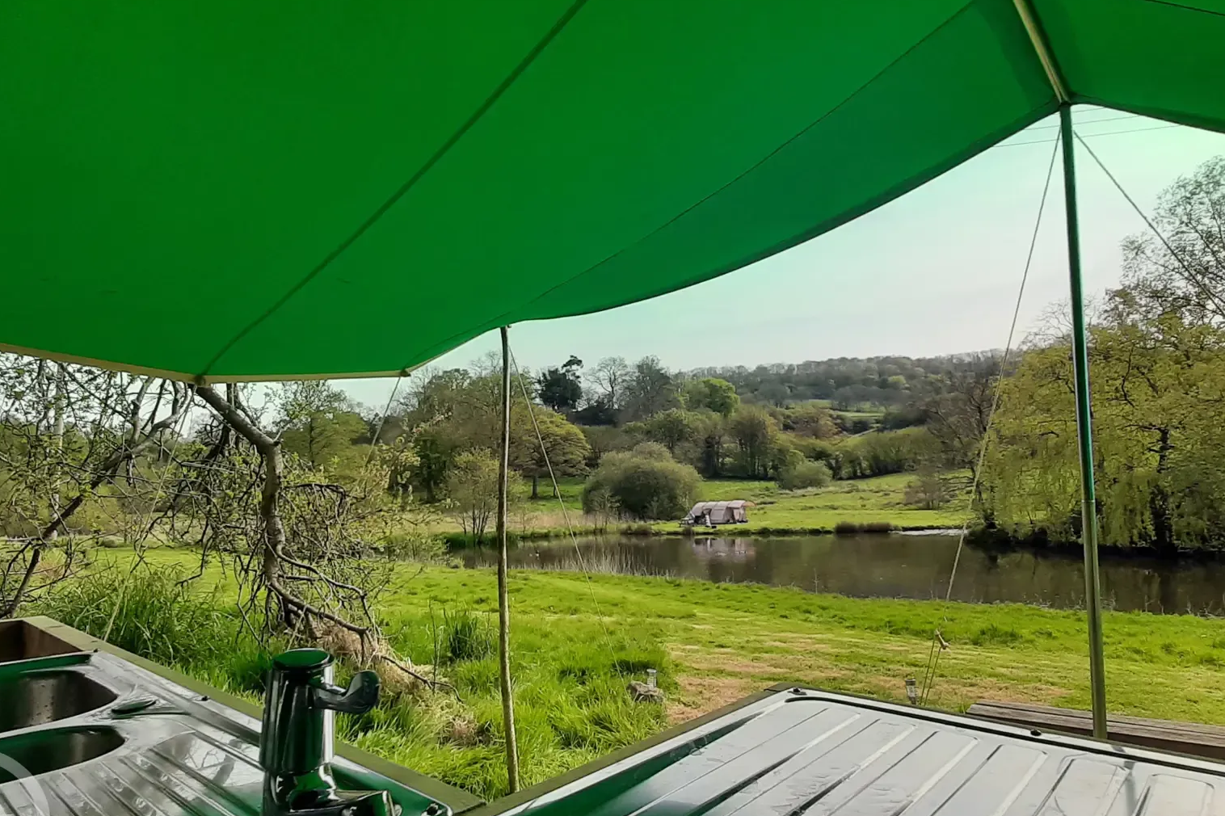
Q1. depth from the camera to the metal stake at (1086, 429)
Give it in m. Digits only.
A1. 2.55

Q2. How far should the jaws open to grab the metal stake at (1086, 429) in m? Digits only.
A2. 0.03

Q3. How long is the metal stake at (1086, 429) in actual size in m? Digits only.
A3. 1.88

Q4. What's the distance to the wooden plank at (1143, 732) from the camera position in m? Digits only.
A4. 3.26

